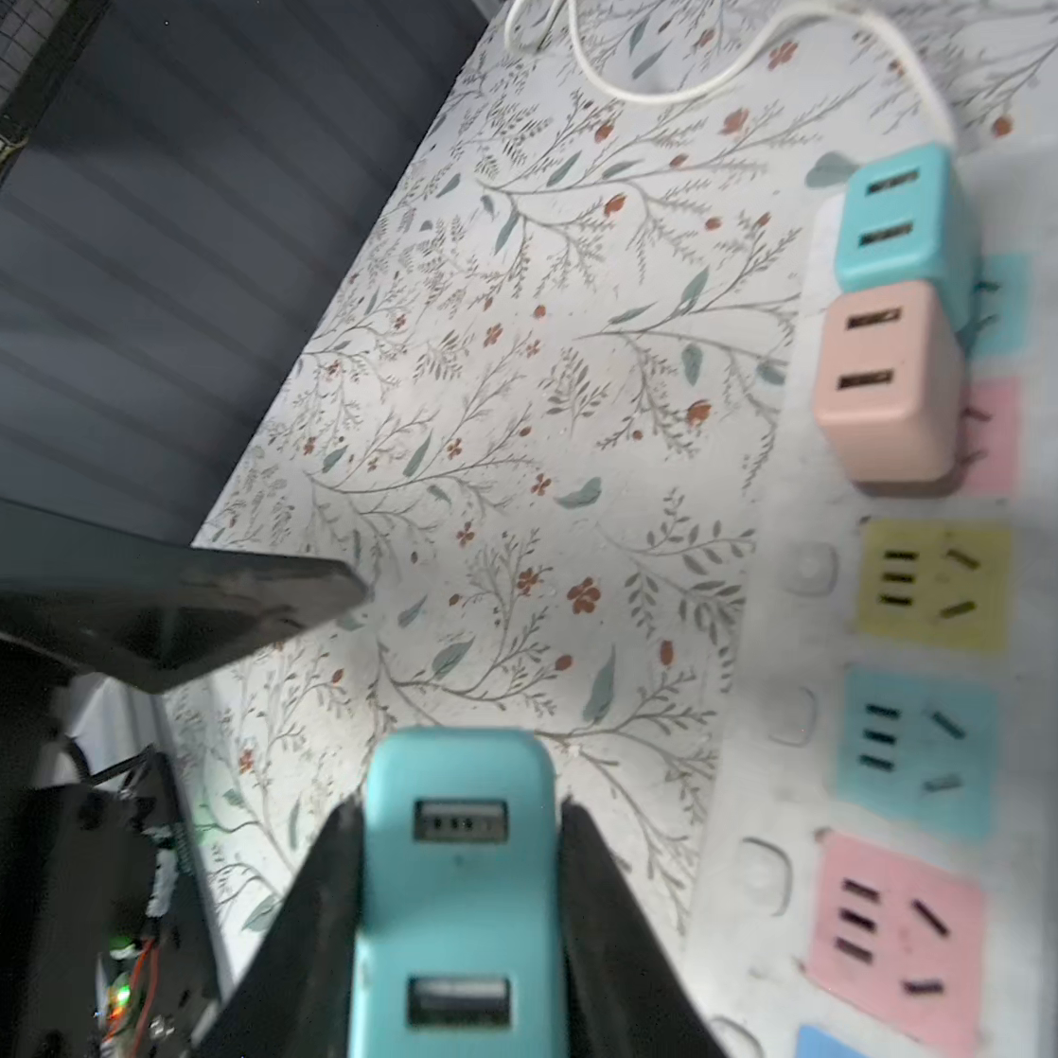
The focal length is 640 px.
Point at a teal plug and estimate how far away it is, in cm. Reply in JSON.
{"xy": [461, 957], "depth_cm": 7.7}
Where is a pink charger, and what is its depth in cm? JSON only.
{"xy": [890, 358], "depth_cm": 16.1}
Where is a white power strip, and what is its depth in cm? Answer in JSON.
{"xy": [946, 744], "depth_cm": 15.9}
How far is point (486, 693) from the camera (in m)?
0.31
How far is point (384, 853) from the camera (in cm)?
8.1
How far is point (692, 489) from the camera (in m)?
0.27
